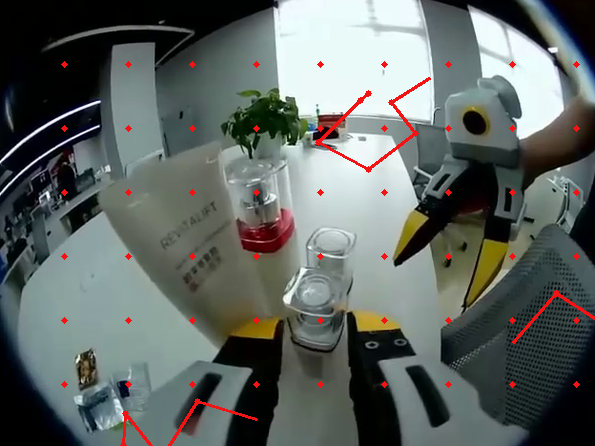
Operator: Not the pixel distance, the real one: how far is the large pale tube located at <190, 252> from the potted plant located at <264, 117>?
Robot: Approx. 815 mm.
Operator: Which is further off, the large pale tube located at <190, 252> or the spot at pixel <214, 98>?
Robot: The spot at pixel <214, 98>.
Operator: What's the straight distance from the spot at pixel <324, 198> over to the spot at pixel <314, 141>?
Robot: Approx. 960 mm.
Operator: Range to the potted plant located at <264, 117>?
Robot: Approx. 745 mm.
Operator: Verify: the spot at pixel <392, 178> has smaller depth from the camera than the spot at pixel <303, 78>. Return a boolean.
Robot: True
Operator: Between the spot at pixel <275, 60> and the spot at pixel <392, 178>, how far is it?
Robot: Approx. 2283 mm.
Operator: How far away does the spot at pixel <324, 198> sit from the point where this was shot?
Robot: Approx. 461 mm.
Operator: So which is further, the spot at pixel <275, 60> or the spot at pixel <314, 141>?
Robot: The spot at pixel <275, 60>.
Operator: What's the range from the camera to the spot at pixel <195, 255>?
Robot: Approx. 76 mm.
